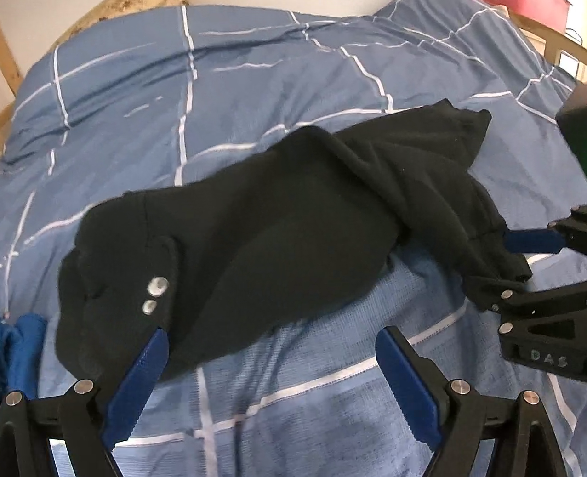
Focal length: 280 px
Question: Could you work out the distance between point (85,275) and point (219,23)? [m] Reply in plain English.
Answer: Between point (85,275) and point (219,23), the distance is 0.690 metres.

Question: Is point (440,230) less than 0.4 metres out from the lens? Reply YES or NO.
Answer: YES.

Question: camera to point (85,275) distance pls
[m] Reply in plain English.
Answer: Point (85,275) has a depth from the camera of 0.188 metres.

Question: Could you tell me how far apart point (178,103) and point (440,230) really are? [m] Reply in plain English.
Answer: The segment joining point (178,103) and point (440,230) has a length of 0.433 metres.

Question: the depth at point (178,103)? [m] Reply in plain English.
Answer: The distance between the camera and point (178,103) comes out to 0.410 metres.

